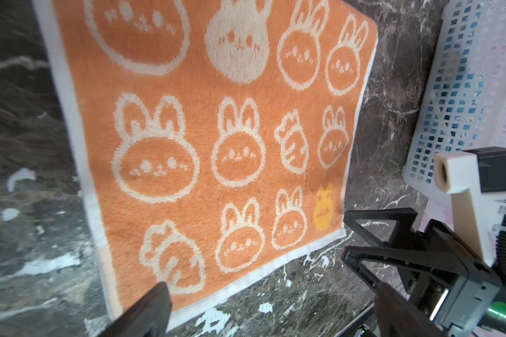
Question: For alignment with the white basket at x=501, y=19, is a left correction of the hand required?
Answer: No

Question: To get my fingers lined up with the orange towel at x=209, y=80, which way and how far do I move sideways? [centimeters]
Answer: 3.8 centimeters to the left

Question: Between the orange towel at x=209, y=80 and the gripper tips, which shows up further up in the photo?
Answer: The orange towel at x=209, y=80

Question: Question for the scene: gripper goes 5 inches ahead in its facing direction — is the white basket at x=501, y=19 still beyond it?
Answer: Yes

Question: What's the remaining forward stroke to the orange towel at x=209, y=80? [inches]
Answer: 3.6 inches

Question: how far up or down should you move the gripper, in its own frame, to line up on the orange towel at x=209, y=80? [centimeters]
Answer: 7.6 centimeters up

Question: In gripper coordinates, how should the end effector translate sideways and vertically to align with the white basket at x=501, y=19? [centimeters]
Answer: 29.3 centimeters to the right / 12.9 centimeters up

